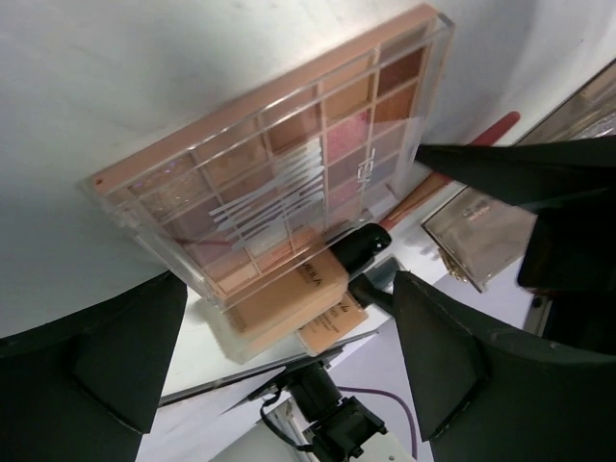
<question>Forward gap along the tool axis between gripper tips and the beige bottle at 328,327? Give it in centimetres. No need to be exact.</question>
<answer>~4 cm</answer>
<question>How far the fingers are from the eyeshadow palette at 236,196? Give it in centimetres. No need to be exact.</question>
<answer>~4 cm</answer>
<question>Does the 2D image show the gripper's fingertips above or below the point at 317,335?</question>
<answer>above</answer>
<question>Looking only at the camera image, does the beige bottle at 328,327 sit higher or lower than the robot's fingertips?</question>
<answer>lower</answer>
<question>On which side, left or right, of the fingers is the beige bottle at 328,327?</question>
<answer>right</answer>
